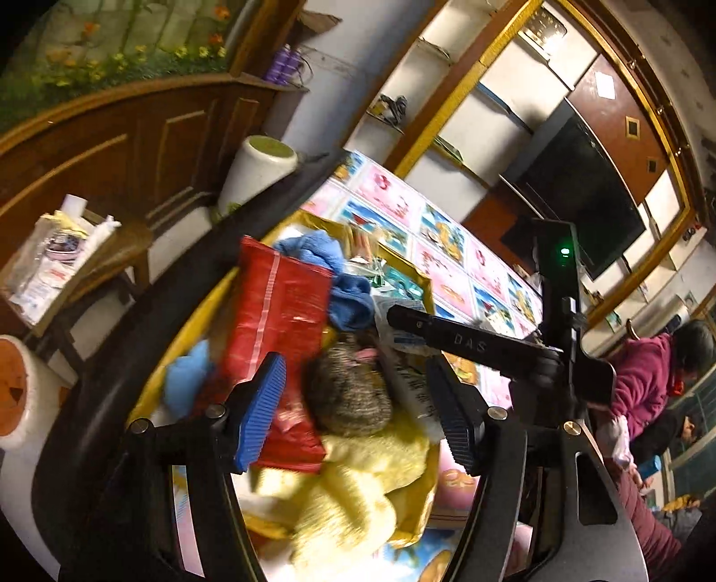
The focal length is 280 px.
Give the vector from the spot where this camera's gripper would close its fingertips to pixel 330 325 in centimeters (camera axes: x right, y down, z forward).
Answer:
(-1.9, -0.9, 8.9)

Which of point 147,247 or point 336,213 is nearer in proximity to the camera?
point 336,213

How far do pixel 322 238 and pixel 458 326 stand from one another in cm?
15.3

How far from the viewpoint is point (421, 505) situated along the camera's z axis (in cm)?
13.6

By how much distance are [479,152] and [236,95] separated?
135.2 centimetres

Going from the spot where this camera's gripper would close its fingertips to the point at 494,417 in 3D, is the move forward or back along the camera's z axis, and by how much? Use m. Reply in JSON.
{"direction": "back", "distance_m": 0.059}

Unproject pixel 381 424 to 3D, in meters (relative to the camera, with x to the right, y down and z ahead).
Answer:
(0.015, 0.075, 0.143)

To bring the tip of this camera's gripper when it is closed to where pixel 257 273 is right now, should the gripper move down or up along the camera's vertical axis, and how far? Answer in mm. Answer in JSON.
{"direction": "up", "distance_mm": 49}

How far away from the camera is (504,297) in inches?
22.50

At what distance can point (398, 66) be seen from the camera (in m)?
0.997

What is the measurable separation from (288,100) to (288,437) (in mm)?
1553

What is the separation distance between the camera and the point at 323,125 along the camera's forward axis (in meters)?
1.450

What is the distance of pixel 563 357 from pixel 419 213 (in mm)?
482

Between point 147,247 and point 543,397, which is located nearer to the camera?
point 543,397

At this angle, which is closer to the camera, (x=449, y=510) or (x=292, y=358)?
(x=292, y=358)

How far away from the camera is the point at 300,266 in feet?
0.722

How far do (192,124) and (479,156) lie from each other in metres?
1.513

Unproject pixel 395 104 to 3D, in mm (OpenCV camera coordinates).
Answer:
(221, -1009, 1220)

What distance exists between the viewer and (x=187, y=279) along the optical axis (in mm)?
208

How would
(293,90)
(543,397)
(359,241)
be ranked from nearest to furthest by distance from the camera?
1. (543,397)
2. (359,241)
3. (293,90)

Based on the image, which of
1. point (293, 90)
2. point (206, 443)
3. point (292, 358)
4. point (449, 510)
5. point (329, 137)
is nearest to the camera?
point (206, 443)

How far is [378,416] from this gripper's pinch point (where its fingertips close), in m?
0.039

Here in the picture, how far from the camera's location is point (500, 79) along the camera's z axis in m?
1.034

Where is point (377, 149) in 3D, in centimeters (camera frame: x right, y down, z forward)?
(12.9, -82.9, 144.6)

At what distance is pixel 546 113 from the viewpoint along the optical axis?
3.524 feet

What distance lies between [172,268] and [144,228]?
46.4cm

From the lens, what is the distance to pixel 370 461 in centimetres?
13.8
